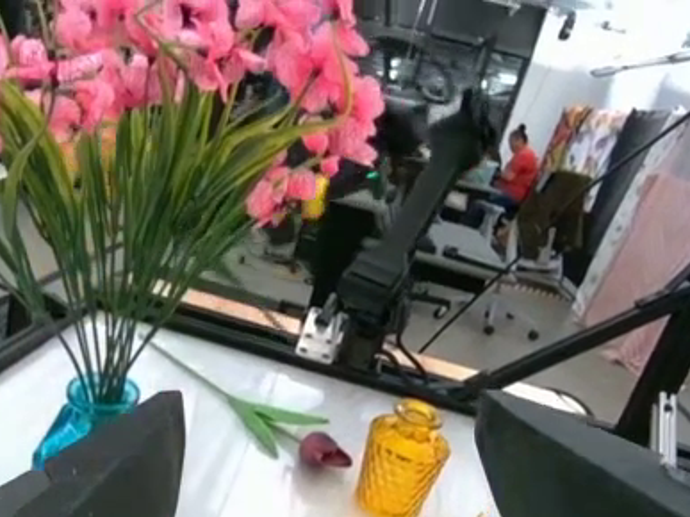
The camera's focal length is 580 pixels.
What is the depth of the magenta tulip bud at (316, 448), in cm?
56.7
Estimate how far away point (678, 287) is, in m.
0.671
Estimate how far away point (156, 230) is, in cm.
30.4
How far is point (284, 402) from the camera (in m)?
0.681
